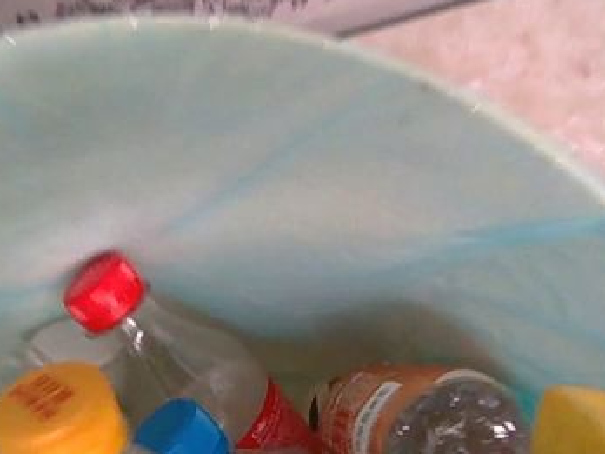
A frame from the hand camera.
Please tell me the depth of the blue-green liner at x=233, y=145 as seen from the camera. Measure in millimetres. Around 203 mm.
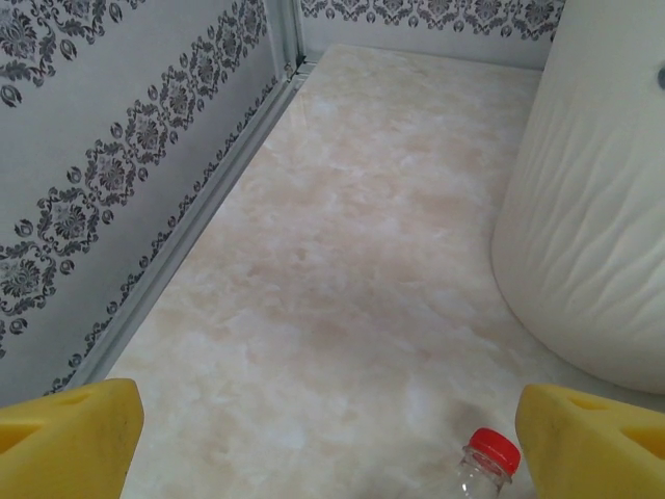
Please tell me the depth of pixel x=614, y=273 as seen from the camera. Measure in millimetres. Around 225 mm.
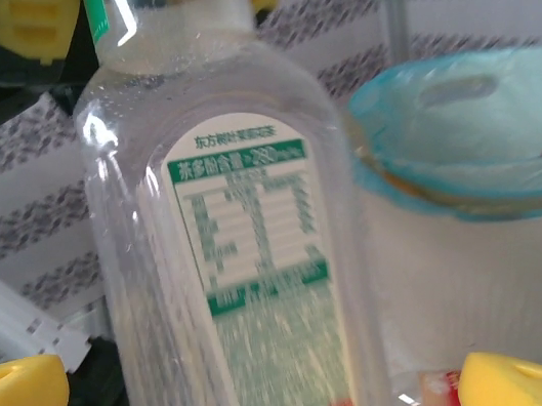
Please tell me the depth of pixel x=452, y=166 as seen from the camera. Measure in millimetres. Around 307 mm.
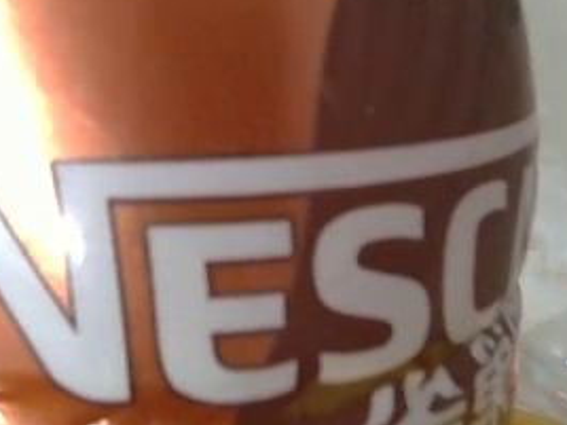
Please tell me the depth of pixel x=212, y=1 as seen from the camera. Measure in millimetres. Around 48 mm.
